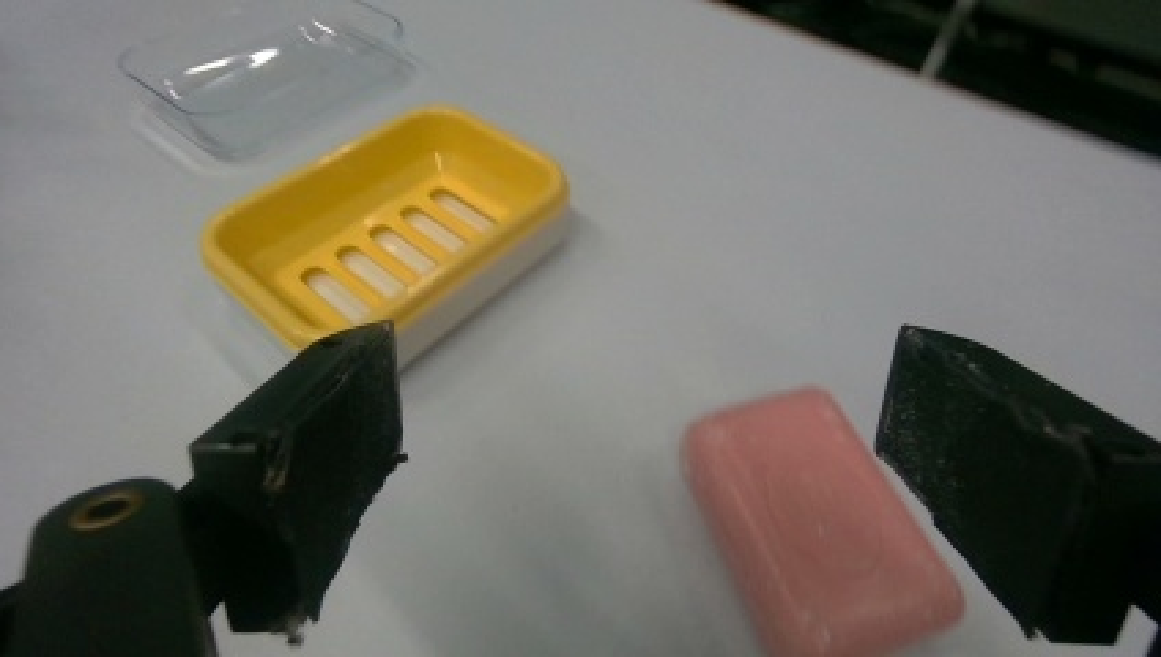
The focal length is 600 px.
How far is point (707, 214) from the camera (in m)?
0.292
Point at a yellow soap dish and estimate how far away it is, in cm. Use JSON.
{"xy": [403, 225], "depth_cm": 26.3}
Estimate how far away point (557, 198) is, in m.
0.243
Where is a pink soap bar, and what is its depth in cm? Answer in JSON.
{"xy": [844, 578], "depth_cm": 15.8}
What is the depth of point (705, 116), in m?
0.344
